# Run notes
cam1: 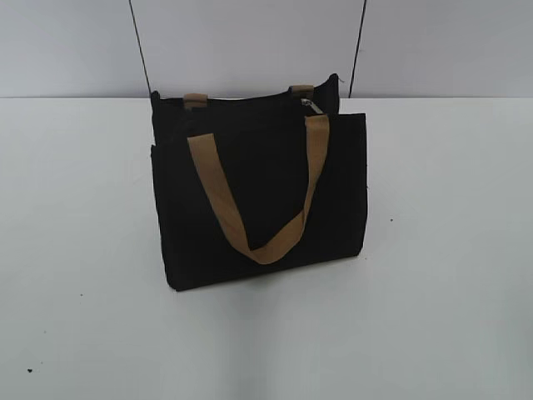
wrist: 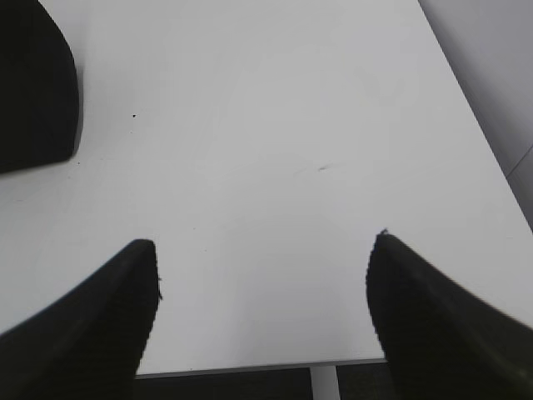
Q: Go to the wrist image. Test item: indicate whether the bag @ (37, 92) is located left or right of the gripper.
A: left
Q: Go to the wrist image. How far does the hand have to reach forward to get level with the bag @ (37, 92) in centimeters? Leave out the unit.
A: 26.8
